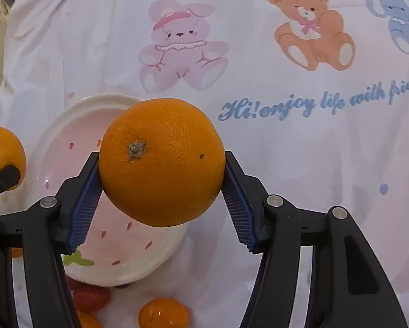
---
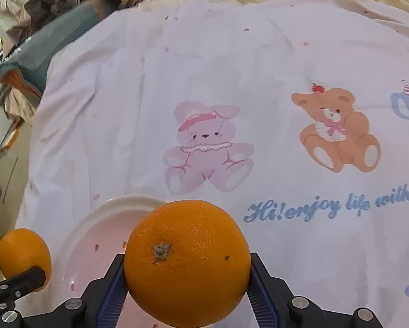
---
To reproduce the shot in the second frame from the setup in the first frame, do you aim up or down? up
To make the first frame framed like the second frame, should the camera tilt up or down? up
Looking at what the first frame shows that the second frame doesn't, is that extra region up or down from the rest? down
